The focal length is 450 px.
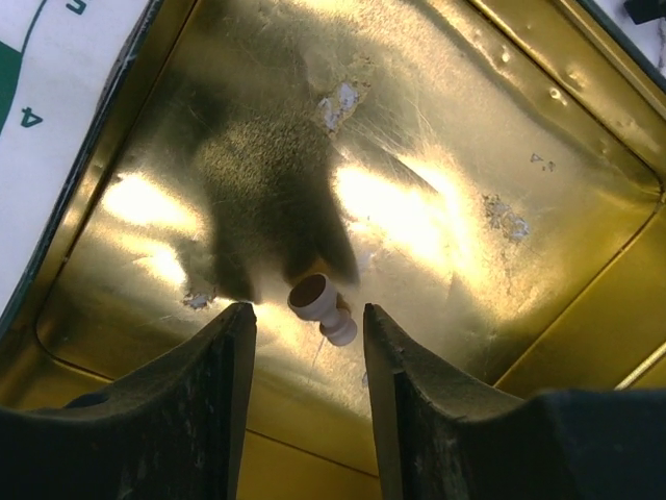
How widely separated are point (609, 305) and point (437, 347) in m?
0.065

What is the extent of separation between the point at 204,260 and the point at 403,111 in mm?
80

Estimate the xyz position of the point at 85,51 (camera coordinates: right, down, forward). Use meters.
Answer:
(-0.067, -0.054, 0.120)

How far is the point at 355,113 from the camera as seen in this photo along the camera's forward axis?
137mm

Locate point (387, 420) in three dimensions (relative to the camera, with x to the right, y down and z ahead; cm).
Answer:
(1.1, 3.3, 8.8)

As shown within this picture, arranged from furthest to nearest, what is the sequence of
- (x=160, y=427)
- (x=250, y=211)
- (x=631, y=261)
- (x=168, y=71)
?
(x=631, y=261) → (x=250, y=211) → (x=168, y=71) → (x=160, y=427)

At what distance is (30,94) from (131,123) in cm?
2.8

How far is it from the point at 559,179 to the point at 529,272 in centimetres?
3.6

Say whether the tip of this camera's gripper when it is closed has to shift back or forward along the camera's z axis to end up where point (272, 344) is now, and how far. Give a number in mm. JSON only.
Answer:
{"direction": "forward", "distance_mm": 19}

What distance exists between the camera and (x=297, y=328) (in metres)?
0.167

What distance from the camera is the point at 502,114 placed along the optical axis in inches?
5.67

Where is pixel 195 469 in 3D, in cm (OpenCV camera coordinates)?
(-2.5, 3.9, 7.9)

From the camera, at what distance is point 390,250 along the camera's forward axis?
0.523 feet

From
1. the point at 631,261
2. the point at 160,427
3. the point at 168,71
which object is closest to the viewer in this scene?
the point at 160,427

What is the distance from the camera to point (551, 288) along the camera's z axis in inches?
7.00

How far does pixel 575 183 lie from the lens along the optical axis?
0.521 ft

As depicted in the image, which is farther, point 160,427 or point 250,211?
point 250,211

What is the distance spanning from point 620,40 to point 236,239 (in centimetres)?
11.2

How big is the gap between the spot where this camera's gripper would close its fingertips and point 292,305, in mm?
5

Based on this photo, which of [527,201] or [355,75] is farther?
[527,201]

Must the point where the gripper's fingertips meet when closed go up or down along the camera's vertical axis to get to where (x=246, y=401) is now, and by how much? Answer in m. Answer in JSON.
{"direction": "down", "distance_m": 0.023}

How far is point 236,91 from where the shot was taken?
12.9 cm

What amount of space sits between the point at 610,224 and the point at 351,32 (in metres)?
0.118

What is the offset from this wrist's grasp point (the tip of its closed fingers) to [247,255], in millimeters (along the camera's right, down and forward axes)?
(-20, -18, 2)

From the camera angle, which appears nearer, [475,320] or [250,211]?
[250,211]

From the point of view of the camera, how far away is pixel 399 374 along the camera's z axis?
0.084 metres

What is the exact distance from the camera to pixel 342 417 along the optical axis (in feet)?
0.621
